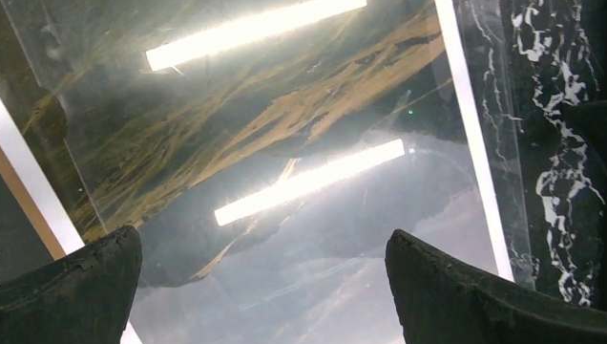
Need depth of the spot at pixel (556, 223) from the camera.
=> 14.9 inches
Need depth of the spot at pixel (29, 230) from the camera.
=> 9.0 inches
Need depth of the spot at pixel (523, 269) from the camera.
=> 14.7 inches
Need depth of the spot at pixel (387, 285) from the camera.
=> 12.7 inches
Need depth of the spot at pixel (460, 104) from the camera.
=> 12.4 inches
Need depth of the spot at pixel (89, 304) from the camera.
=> 4.0 inches
